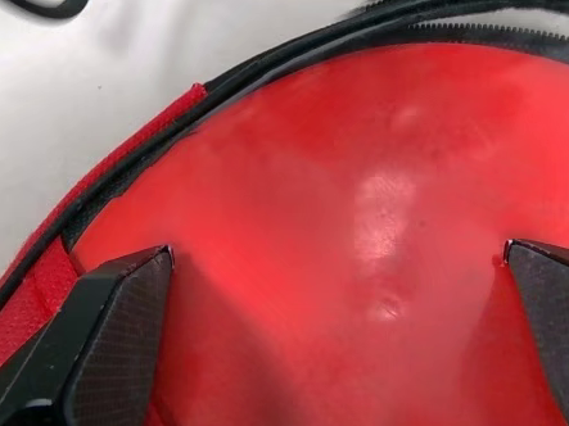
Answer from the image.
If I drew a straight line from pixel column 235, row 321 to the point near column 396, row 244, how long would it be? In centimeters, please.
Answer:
3.6 cm
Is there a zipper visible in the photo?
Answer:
Yes, part of a black zipper is visible near the top.
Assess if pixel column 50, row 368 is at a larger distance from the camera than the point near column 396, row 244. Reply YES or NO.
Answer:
NO
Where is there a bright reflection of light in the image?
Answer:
On the shiny red surface
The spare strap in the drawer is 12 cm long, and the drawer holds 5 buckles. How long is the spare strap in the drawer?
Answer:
12 cm
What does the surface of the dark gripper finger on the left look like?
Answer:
Finely ridged or textured
